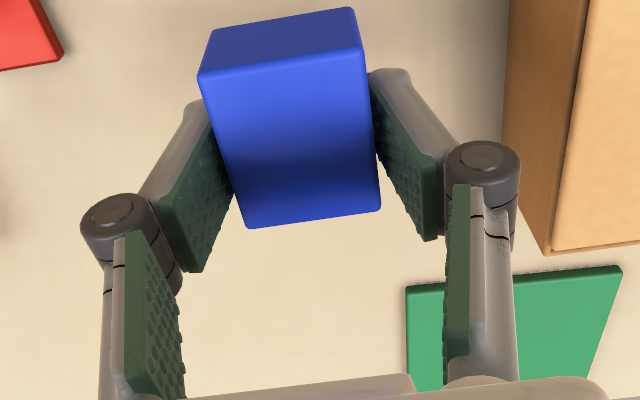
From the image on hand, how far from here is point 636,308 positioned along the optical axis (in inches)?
12.77

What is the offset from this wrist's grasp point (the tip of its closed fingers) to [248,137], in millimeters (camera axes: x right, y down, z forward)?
(-13, 3, -23)

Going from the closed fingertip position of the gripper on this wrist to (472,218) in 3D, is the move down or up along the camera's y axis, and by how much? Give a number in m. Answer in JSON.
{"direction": "down", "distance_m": 0.023}

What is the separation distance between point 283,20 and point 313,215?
0.054 metres

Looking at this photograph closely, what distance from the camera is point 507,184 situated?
0.358 feet

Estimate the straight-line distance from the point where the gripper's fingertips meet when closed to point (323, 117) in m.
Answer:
0.026

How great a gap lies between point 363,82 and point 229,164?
0.134 feet

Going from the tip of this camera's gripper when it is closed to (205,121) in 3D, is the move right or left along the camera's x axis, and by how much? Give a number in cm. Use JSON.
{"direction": "left", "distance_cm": 2.6}

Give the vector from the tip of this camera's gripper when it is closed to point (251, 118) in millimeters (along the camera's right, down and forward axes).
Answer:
(-12, -1, -26)

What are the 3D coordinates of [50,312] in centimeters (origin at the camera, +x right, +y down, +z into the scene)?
(-15.6, 6.5, 30.9)

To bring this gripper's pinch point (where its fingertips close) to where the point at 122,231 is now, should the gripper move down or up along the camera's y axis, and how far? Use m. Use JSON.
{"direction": "down", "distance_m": 0.026}

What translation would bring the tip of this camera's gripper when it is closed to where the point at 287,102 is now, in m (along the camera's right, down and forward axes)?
(-0.003, -0.005, -0.028)

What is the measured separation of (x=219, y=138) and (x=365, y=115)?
0.037 metres

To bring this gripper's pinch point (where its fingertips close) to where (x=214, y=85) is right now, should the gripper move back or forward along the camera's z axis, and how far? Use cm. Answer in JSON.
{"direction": "back", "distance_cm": 3.2}

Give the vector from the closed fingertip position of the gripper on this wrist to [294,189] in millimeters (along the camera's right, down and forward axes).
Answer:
(-2, 16, -12)

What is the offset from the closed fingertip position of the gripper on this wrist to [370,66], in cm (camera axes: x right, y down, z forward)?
(2.6, -3.6, 6.3)

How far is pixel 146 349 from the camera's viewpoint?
9.0cm

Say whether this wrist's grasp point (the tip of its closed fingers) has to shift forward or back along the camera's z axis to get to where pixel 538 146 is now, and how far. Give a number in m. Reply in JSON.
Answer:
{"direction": "forward", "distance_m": 0.039}

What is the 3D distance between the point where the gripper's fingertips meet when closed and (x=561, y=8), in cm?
8.6

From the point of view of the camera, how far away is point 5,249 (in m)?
0.277
